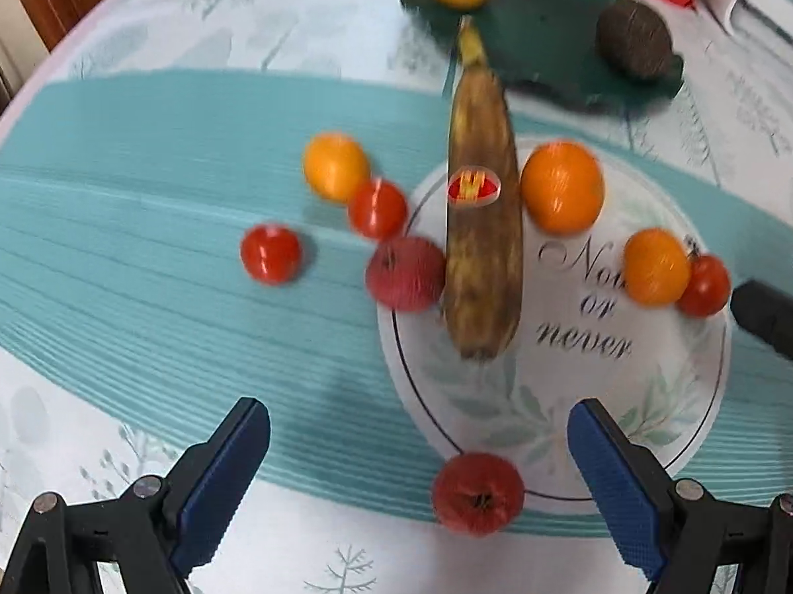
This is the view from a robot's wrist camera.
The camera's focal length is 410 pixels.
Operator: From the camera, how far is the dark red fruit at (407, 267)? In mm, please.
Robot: 160
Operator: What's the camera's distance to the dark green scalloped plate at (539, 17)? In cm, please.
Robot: 27.3
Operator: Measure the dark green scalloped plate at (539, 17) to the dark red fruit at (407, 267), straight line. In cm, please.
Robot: 27.2
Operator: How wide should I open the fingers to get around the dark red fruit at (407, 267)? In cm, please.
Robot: 3.2
